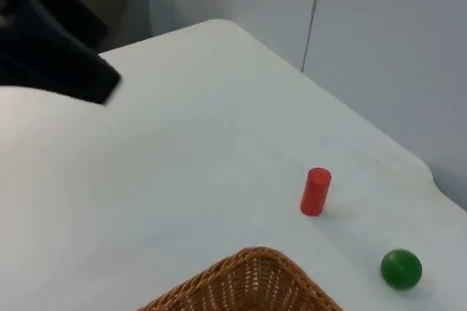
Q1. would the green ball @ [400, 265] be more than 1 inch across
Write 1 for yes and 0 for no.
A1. 1

